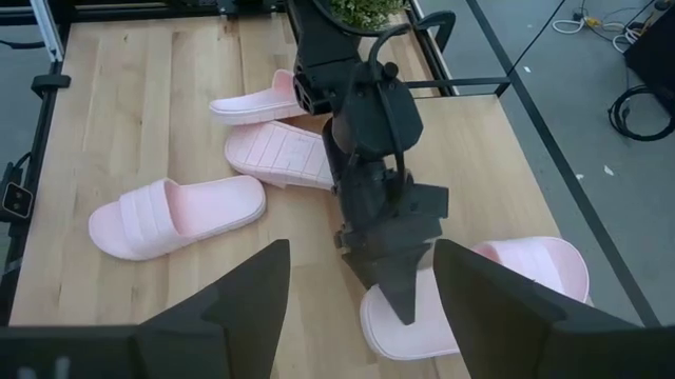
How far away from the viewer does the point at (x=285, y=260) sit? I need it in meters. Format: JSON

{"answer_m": 0.095}

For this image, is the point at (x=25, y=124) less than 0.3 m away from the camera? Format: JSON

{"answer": false}

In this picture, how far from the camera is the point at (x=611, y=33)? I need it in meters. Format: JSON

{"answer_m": 2.134}

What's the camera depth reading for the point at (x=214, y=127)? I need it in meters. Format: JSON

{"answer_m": 0.617}

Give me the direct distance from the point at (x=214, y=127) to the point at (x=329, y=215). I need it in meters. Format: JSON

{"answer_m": 0.265}

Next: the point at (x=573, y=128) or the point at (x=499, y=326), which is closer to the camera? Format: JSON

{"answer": "point at (x=499, y=326)"}

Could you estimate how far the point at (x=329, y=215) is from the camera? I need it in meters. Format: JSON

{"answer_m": 0.557}

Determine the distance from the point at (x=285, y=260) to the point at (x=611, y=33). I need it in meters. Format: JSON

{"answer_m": 2.878}

